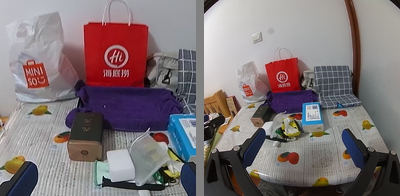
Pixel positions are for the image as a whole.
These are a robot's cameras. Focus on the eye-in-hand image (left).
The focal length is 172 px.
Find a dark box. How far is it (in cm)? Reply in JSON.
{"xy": [86, 139], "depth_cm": 38.3}
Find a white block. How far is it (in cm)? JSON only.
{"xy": [120, 166], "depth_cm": 33.8}
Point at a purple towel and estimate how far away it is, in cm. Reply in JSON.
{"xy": [129, 110], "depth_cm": 58.6}
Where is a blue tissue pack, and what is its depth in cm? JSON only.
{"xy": [192, 142], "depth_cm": 38.5}
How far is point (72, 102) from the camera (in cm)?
62.1
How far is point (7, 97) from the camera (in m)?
0.78
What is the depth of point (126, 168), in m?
0.33
